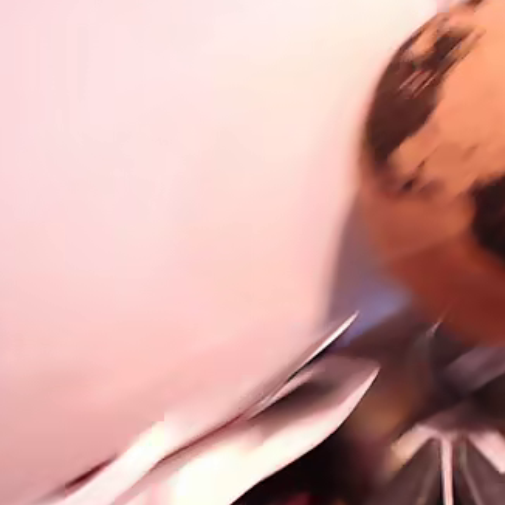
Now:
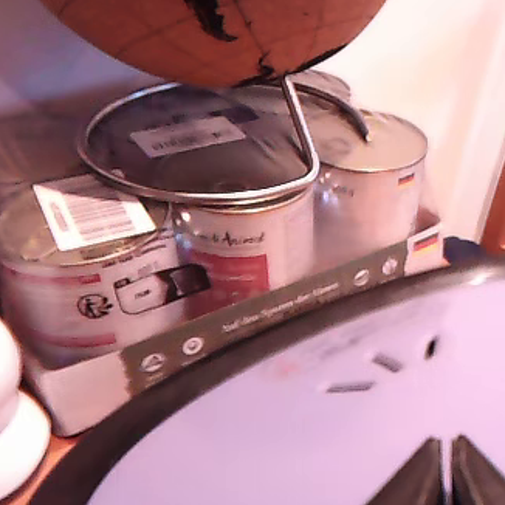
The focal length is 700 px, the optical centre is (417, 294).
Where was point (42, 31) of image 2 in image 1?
[371, 285]
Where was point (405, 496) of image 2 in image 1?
on the gripper
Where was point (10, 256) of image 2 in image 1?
hidden
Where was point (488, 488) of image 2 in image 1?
on the gripper
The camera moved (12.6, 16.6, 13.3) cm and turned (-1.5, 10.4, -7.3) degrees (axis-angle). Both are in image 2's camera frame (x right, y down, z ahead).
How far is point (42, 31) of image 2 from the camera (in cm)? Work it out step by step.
Match in image 1: (371, 285)
Lens distortion: small
With the camera's turn undone = (371, 285) rotated by (1.5, -10.4, 7.3) degrees = (243, 252)
Parallax in y = 252 - 31 = 221 px
Pixels from centre = 252 - 294 = -42 px
Depth = (focal length × move down - pixels from centre × move ahead) / parallax = (700 × 16.6 - (-42) × 13.3) / 221 = (11620 - (-558.6)) / 221 = 12178.6 / 221 = 55.1 cm
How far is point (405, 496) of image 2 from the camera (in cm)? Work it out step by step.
Match in image 1: it moves with the camera, so can't triangulate
Depth by eye ≈ 10.5 cm
